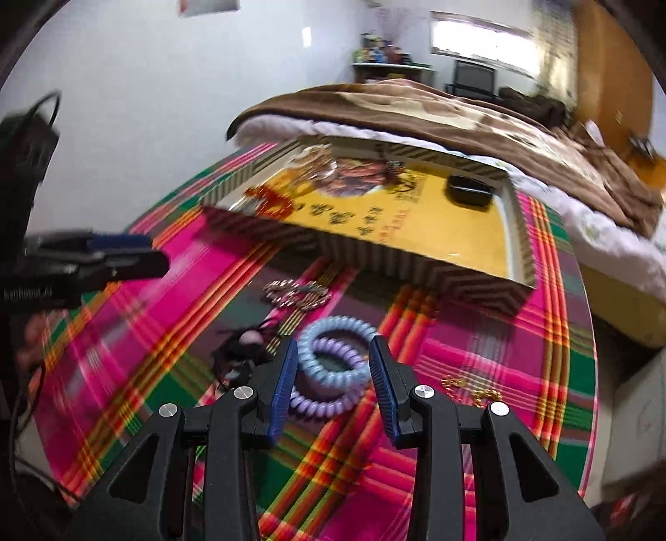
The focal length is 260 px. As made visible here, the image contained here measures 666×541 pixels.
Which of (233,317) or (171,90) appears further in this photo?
(171,90)

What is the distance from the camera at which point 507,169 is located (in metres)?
0.454

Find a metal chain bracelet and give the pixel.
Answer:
(296, 294)

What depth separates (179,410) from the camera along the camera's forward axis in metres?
0.063

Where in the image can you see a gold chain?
(476, 395)

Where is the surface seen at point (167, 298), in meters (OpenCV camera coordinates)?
(-0.150, 0.017, 0.199)

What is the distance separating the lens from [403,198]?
10.66 inches

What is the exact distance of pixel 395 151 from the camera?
333 mm

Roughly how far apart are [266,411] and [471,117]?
1234 mm

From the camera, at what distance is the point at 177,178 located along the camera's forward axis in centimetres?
116.7

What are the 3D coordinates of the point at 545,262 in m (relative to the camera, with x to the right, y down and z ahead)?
(0.225, -0.018, 0.199)

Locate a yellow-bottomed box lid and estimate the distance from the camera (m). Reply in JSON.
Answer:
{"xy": [416, 262], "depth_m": 0.172}

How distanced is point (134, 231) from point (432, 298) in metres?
0.387

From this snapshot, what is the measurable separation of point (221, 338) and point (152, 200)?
4.455ft

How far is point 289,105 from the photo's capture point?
72.8 centimetres

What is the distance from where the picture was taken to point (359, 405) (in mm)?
135

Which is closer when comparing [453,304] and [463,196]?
[453,304]

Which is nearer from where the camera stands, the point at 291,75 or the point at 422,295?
the point at 422,295

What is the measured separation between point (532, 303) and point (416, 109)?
945mm

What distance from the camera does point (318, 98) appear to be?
0.776 meters
